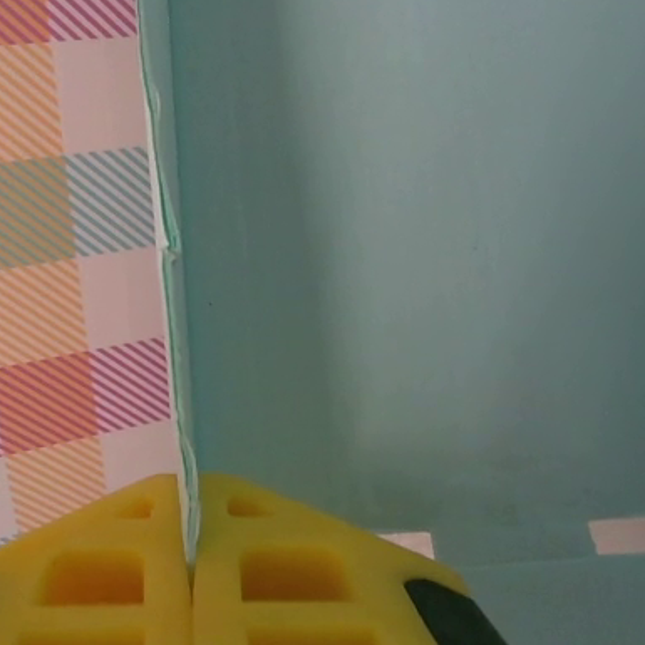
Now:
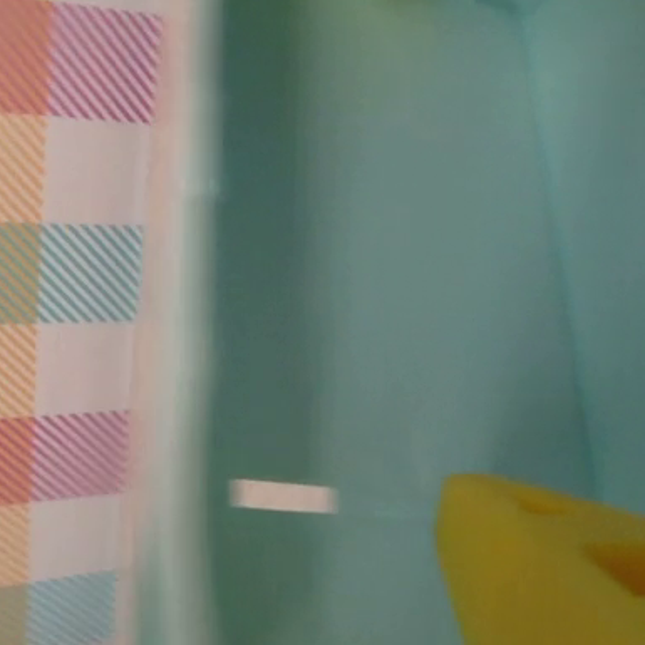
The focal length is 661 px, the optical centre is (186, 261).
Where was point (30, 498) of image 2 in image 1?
[99, 430]
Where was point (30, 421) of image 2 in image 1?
[86, 355]
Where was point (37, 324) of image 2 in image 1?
[77, 258]
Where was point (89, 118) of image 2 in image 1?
[93, 36]
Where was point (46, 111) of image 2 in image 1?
[49, 36]
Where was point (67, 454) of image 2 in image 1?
[128, 383]
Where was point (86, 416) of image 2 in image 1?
[138, 344]
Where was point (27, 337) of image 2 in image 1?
[69, 273]
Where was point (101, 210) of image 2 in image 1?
[122, 132]
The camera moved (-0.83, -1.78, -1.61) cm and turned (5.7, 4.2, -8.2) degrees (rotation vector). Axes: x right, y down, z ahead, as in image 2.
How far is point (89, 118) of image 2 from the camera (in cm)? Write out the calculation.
In image 1: (93, 36)
Lens distortion: small
Without the rotation = (93, 36) rotated by (-5.7, -4.2, 8.2) degrees = (75, 91)
Shift in y = 91 − 118 = -27 px
Pixels from centre = 91 − 261 = -170 px
Depth = (focal length × move down − pixels from centre × move ahead) ÷ shift = (661 × (-1.78) − (-170) × (-1.61)) ÷ (-27) = (-1176.58 − 273.7) ÷ (-27) = -1450.28 ÷ (-27) = 53.7 cm
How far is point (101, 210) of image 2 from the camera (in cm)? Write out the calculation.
In image 1: (122, 132)
Lens distortion: small
Without the rotation = (122, 132) rotated by (-5.7, -4.2, 8.2) degrees = (88, 187)
Shift in y = 187 − 210 = -23 px
Pixels from centre = 187 − 261 = -74 px
Depth = (focal length × move down − pixels from centre × move ahead) ÷ shift = (661 × (-1.78) − (-74) × (-1.61)) ÷ (-23) = (-1176.58 − 119.14) ÷ (-23) = -1295.72 ÷ (-23) = 56.3 cm
